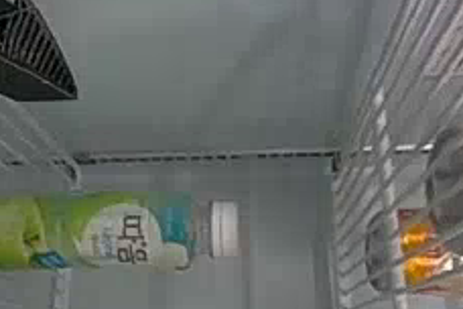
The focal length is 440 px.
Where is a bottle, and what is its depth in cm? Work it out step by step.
Pixel: (94, 230)
Edges: (108, 192), (108, 265)
Span in pixels = 265 - 192 = 73 px
Physical span ~ 5.1 cm
Distance = focal length * physical span / span in pixels = 440 * 5.1 / 73 = 30.7 cm
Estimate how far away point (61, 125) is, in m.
0.40
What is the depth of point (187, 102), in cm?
37.0
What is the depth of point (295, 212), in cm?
48.3
